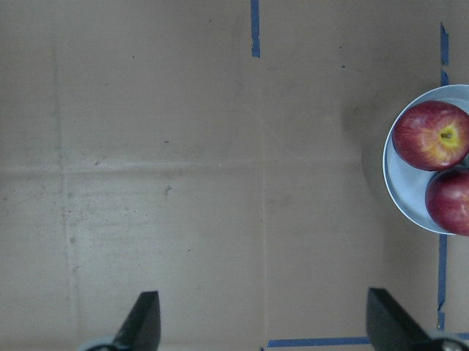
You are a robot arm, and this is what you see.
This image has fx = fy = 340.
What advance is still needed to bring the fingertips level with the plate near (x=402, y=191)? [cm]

27.2

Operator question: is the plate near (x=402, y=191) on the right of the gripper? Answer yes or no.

Yes

